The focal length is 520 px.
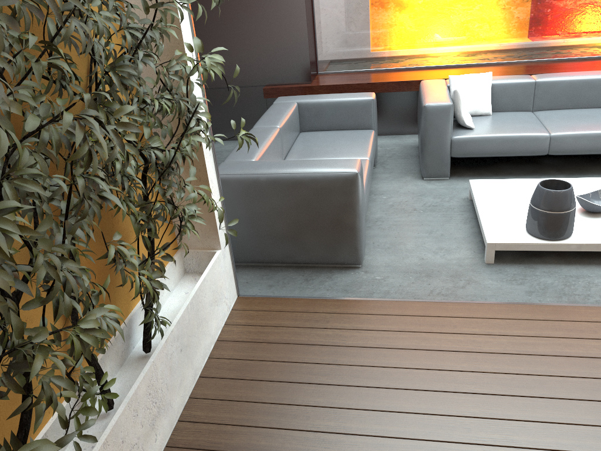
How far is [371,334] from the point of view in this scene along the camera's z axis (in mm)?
2702

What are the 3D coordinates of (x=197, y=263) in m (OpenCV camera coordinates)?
(-0.57, 0.21, 2.90)

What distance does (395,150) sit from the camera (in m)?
5.22

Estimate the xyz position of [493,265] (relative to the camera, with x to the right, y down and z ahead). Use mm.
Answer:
(1183, 247, 3195)

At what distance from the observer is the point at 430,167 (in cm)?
439

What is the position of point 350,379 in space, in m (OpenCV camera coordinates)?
(0.23, 0.72, 2.43)

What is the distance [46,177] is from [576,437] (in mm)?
2086

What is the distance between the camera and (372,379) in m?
2.41

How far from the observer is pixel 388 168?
4798 millimetres

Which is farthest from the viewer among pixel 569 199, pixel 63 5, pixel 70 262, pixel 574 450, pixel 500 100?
pixel 500 100

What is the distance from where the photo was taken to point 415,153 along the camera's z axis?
5084 mm

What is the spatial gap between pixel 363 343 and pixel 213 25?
4.07 m

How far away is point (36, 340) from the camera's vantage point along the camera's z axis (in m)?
1.23

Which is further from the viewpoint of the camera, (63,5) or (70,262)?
(63,5)

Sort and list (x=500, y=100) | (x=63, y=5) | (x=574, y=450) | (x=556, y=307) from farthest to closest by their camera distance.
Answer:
(x=500, y=100), (x=556, y=307), (x=574, y=450), (x=63, y=5)

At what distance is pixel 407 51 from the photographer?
18.6 ft

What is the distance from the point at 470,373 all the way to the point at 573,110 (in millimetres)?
3176

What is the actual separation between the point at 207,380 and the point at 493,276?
5.76ft

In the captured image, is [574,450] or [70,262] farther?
[574,450]

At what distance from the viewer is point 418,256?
133 inches

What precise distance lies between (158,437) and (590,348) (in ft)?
6.58

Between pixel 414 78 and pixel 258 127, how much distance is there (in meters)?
2.08

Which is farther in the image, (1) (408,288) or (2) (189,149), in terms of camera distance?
(1) (408,288)
